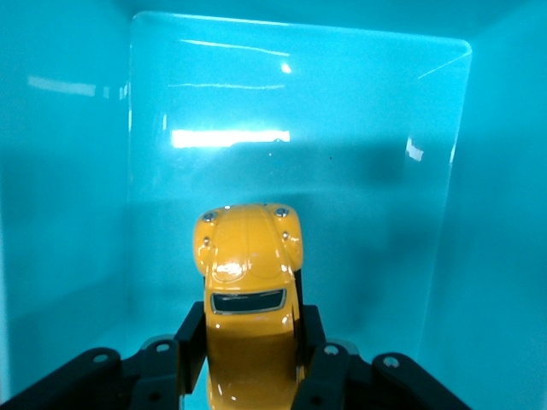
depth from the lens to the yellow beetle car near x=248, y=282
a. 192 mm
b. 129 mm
b.
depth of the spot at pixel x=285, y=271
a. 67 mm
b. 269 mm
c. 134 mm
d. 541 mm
c.
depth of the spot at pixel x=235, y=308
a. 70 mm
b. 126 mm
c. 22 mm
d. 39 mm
b.
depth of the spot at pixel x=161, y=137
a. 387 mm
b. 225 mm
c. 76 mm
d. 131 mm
b.
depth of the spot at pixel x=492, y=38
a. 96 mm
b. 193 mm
b.
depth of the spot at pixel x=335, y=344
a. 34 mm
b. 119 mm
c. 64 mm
b.
